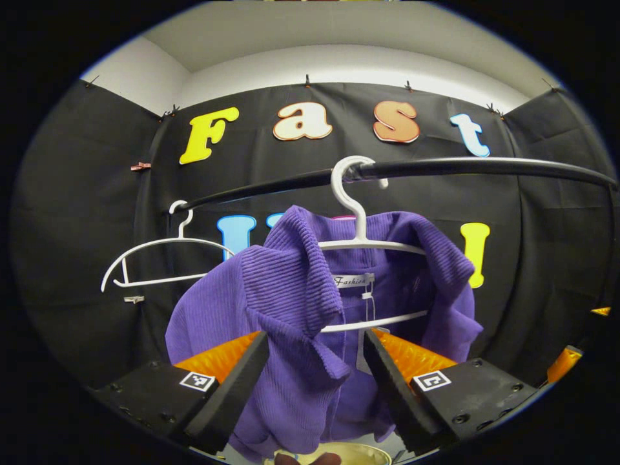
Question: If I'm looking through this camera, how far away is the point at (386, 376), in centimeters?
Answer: 8.0 cm

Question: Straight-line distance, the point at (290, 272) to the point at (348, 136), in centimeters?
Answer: 74.1 cm

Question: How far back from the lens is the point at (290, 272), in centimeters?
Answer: 16.1 cm

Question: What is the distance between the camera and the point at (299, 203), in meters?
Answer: 0.730 m

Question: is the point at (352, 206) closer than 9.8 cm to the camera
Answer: no

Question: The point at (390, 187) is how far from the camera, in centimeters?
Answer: 68.9 cm

